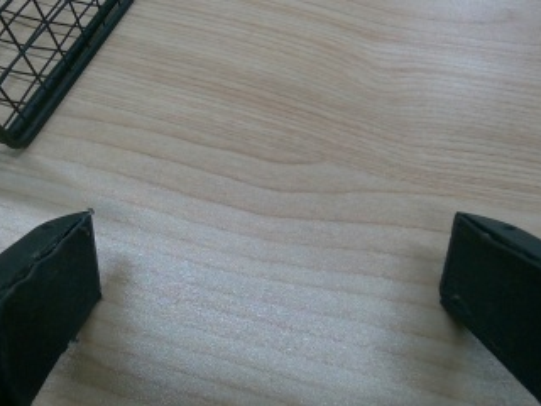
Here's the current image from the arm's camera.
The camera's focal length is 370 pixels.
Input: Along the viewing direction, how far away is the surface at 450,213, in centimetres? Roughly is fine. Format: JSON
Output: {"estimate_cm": 11}
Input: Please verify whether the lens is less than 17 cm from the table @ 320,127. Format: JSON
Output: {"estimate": true}
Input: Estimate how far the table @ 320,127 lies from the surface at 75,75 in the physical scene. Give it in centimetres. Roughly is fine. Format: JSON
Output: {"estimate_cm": 9}
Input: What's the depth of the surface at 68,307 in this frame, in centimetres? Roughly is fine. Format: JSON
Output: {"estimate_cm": 7}
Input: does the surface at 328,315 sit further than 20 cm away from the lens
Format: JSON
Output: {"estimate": false}
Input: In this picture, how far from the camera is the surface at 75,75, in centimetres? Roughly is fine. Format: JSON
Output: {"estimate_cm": 13}
